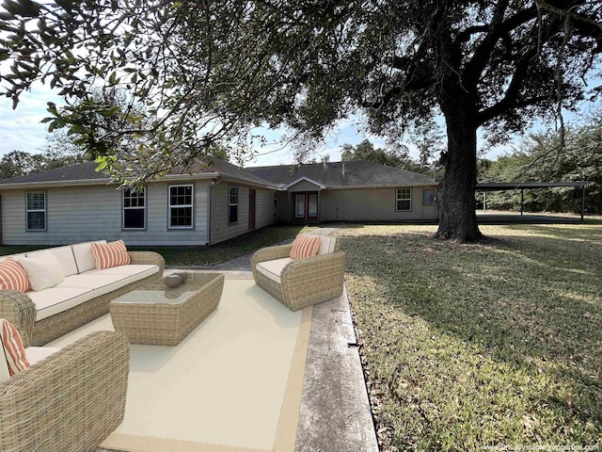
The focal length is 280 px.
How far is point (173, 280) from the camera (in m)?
3.686
